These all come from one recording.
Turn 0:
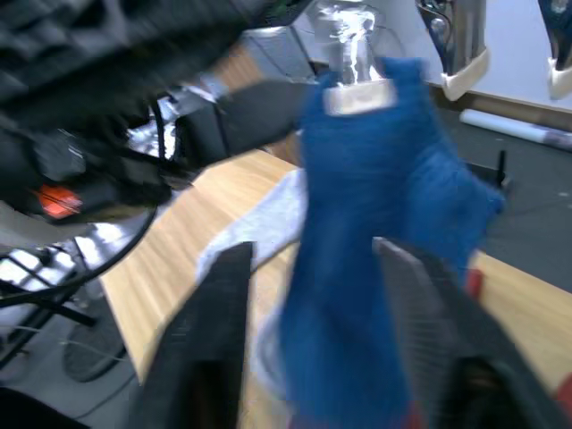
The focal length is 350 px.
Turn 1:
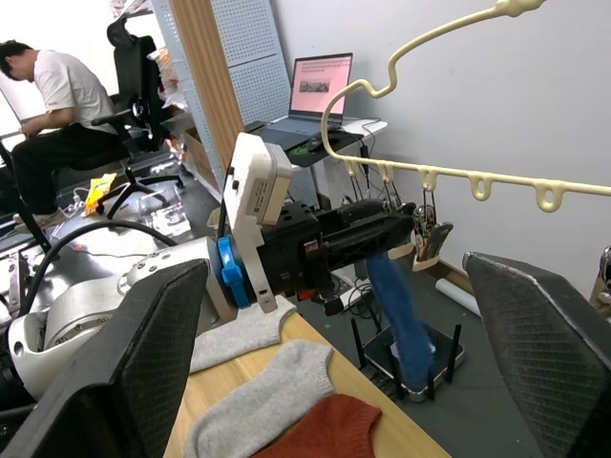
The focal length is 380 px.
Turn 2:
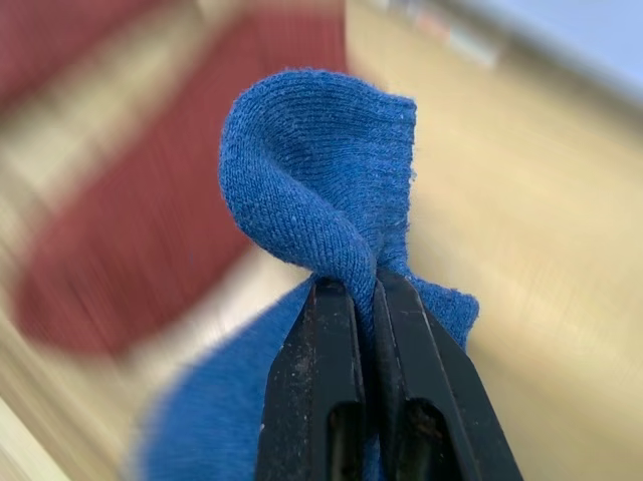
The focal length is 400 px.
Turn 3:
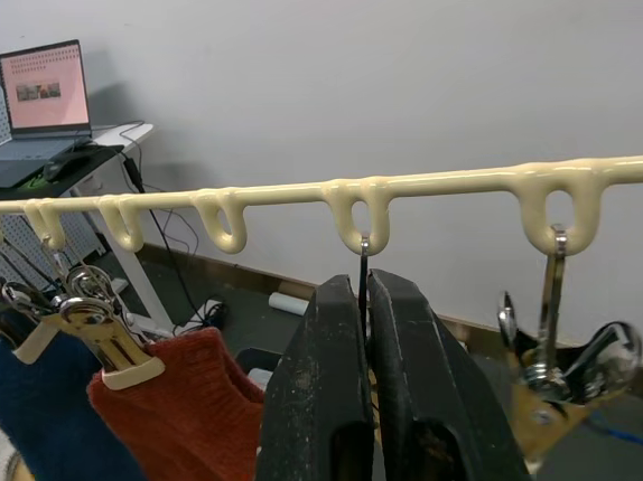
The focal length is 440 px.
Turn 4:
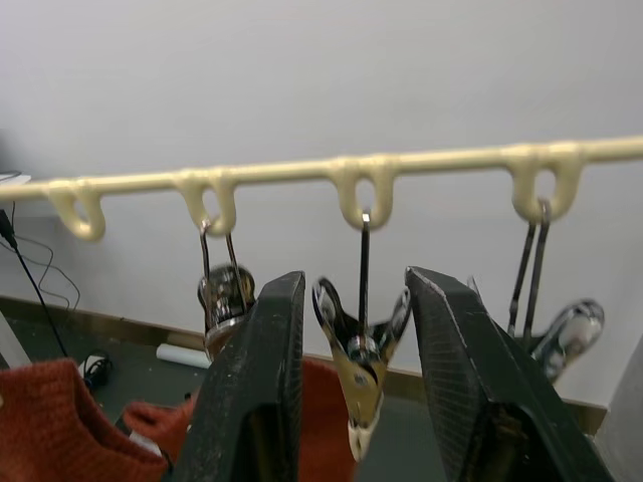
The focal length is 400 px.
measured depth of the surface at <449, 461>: 7 centimeters.
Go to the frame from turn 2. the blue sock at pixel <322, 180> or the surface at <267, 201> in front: The surface at <267, 201>.
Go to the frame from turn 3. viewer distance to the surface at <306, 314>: 8 centimeters.
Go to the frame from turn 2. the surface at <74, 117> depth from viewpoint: 28 centimeters.
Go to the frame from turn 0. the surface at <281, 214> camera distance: 42 centimeters.
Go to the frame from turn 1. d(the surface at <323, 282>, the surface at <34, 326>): 17 centimeters.
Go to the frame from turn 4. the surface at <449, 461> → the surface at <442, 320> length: 3 centimeters.
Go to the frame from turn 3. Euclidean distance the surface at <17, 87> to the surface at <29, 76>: 5 centimeters.
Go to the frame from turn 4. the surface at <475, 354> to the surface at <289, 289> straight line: 4 centimeters.
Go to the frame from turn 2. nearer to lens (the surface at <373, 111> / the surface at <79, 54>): The surface at <373, 111>.
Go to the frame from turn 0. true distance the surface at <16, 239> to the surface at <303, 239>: 10 centimeters.
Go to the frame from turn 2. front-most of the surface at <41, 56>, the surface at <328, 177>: The surface at <328, 177>.
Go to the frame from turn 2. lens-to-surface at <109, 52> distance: 29 centimeters.
